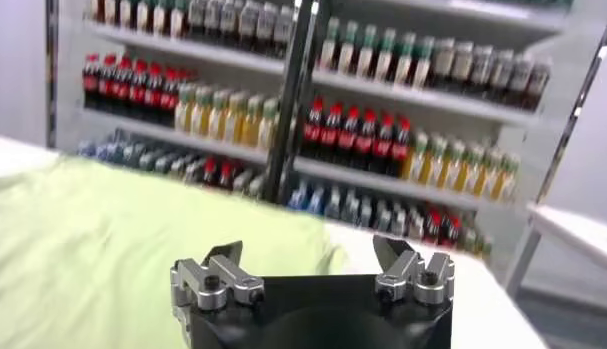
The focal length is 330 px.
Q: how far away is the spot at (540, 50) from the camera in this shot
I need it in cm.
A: 126
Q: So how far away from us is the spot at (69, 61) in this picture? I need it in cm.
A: 138
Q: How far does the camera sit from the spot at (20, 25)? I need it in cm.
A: 204
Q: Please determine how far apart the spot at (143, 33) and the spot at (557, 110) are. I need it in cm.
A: 149
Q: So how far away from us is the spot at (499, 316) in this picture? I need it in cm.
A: 33
